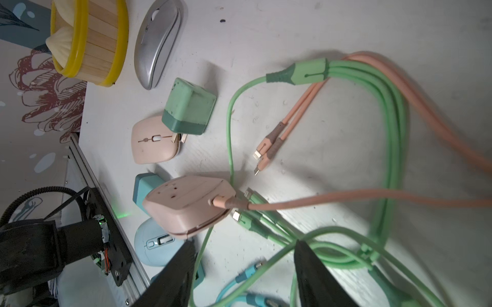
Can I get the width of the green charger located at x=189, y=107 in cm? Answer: The green charger located at x=189, y=107 is roughly 4.4 cm across.
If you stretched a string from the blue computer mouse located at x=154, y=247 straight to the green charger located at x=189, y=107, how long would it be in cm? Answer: The distance from the blue computer mouse located at x=154, y=247 to the green charger located at x=189, y=107 is 16.0 cm.
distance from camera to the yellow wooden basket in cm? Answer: By my estimate, the yellow wooden basket is 27.8 cm from the camera.
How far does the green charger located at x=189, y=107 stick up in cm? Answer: The green charger located at x=189, y=107 stands 4.1 cm high.
